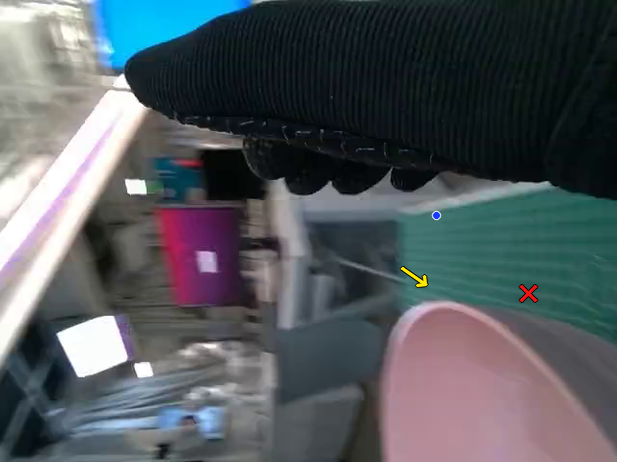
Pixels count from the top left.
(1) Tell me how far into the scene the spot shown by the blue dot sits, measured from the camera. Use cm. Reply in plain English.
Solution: The camera is 55.1 centimeters from the spot shown by the blue dot.
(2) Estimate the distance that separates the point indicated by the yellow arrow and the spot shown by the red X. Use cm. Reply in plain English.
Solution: I'd say 21.9 centimeters.
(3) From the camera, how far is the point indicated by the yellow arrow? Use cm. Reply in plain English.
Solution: Its depth is about 58.7 centimeters.
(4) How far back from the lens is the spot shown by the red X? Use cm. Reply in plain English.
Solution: Estimated at 37.2 centimeters.
